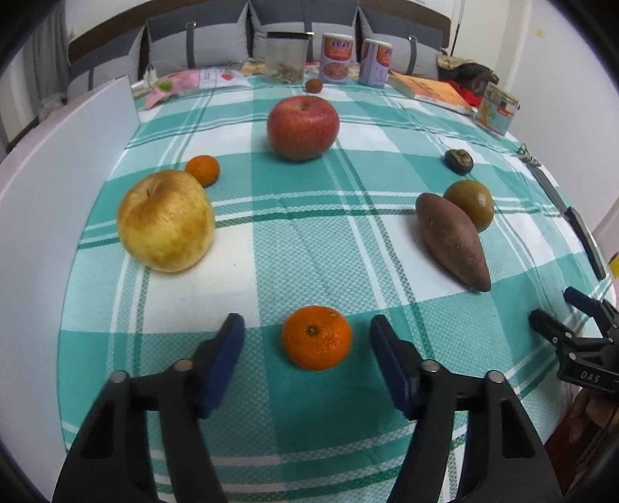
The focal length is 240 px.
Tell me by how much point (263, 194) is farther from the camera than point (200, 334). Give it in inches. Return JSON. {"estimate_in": 2.6}
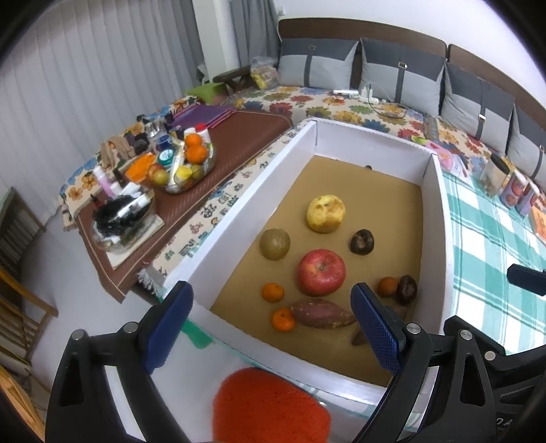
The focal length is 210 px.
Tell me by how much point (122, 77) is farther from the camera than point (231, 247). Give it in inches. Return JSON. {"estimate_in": 50.3}
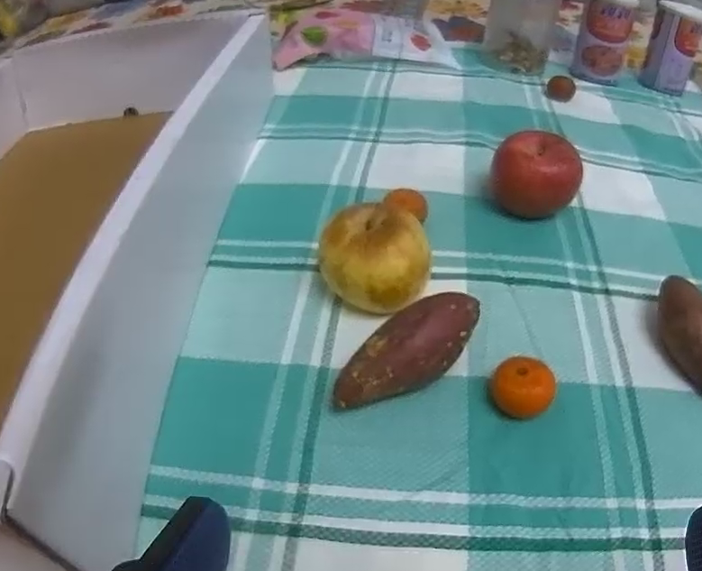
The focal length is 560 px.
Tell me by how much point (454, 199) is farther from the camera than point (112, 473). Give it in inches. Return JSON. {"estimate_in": 7.8}
